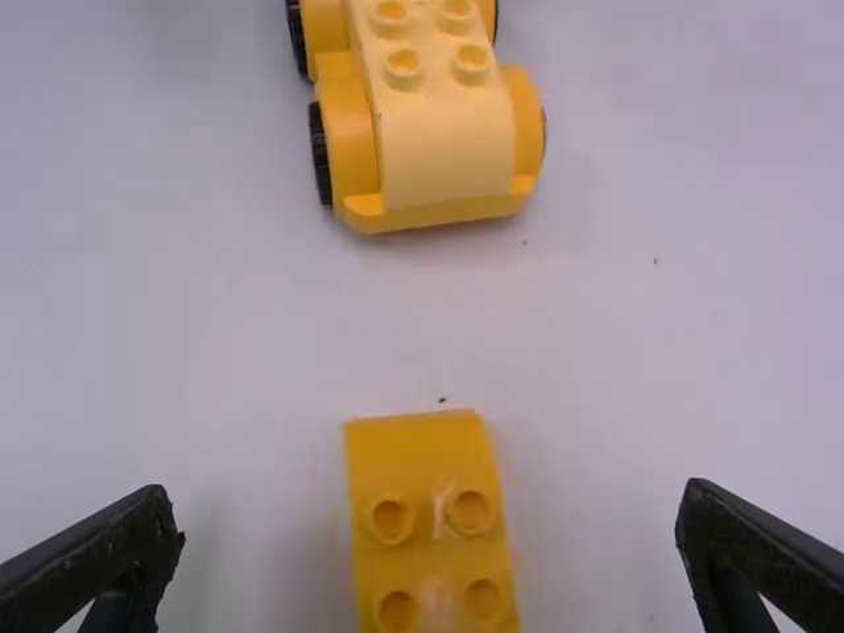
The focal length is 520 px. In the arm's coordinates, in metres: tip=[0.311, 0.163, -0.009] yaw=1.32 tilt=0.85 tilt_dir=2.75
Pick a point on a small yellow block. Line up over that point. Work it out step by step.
Small yellow block: pixel (429, 462)
Spot straight below the gripper: (423, 513)
Offset right in the picture ≈ 0.002 m
Offset up in the picture ≈ 0.010 m
Picture right, in the arm's axes = (cos(yaw), sin(yaw)) = (cos(1.32), sin(1.32)) = (0.248, 0.969)
Picture up, in the arm's axes = (-sin(yaw), cos(yaw)) = (-0.969, 0.248)
Move = offset right × picture right + offset up × picture up = 0.002 × (0.248, 0.969) + 0.010 × (-0.969, 0.248) = (-0.009, 0.004) m
Goal = tip + move = (0.311, 0.163) + (-0.009, 0.004) = (0.302, 0.167) m
Distance to move = √((-0.009)² + 0.004²) = 0.010 m
Already lined up (within 0.02 m)? 0.010 < 0.02, so yes
